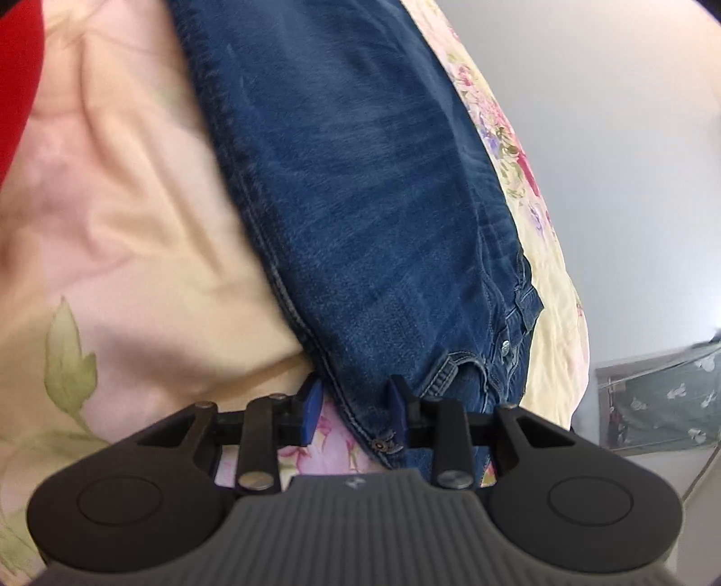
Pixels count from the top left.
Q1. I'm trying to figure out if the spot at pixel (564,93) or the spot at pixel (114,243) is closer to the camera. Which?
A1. the spot at pixel (114,243)

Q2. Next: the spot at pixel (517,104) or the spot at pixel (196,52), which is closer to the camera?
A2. the spot at pixel (196,52)

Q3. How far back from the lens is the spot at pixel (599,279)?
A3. approximately 1.61 m

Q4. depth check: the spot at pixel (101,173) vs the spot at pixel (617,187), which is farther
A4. the spot at pixel (617,187)

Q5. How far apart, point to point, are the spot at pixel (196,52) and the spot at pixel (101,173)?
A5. approximately 0.09 m

